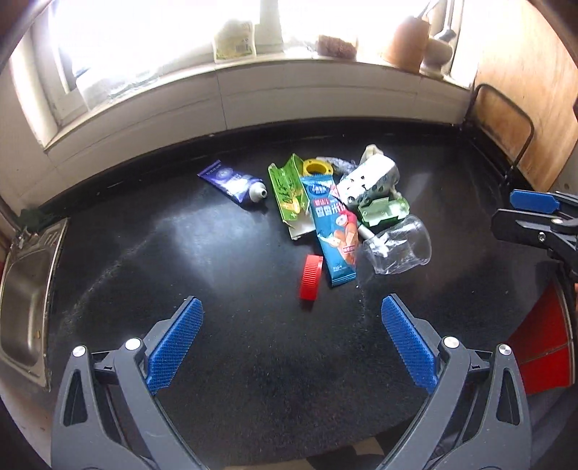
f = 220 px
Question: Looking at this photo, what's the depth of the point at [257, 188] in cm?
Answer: 31.5

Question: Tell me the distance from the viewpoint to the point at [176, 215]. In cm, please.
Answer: 32.2

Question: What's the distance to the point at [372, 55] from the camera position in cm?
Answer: 36.6

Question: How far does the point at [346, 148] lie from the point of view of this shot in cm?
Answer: 41.7

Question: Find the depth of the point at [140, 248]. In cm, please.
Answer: 28.8

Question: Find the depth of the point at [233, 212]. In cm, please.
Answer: 32.5

